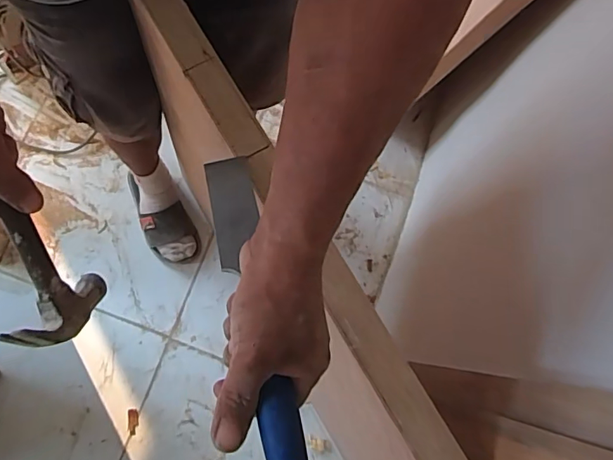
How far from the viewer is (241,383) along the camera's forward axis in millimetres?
287

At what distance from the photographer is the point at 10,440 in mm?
968

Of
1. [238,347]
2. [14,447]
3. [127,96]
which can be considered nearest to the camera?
[238,347]

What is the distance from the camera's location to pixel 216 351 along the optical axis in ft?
3.52

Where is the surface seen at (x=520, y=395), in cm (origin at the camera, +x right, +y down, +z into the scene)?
(17.6, 13.7, 42.9)

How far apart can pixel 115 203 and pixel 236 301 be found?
0.90 meters

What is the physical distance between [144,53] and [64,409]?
0.79 metres

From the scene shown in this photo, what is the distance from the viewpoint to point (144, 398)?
1.02m

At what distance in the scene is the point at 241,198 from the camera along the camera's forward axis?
39.2 cm

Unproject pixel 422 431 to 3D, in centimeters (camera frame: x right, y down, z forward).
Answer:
(8.9, 15.8, 39.7)

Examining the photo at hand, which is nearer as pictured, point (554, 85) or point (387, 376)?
point (387, 376)

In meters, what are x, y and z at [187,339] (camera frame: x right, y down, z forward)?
(-0.264, 0.240, 1.063)

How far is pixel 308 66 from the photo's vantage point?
26.6 cm

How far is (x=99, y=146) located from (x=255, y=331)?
0.98 m

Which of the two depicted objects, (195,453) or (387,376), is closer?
(387,376)

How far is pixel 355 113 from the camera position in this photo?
0.847 feet

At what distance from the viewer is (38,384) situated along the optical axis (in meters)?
1.00

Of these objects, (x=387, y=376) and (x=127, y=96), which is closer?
(x=387, y=376)

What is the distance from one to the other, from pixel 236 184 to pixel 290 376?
0.549 feet

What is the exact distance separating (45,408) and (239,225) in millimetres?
874

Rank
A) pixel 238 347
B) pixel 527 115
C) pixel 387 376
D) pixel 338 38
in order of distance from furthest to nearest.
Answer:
pixel 527 115
pixel 387 376
pixel 238 347
pixel 338 38

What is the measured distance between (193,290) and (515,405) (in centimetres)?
78.1

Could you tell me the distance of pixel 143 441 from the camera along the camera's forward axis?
101.2 cm
